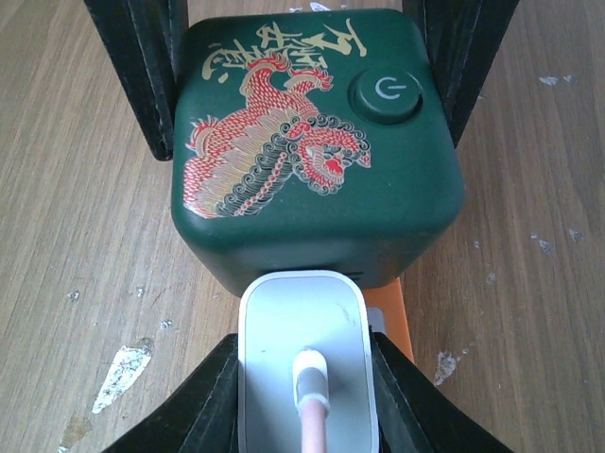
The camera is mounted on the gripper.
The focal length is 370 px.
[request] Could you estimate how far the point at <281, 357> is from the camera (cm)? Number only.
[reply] 7.7
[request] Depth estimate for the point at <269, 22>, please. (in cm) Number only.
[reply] 8.2
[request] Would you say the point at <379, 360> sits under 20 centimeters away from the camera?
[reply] yes
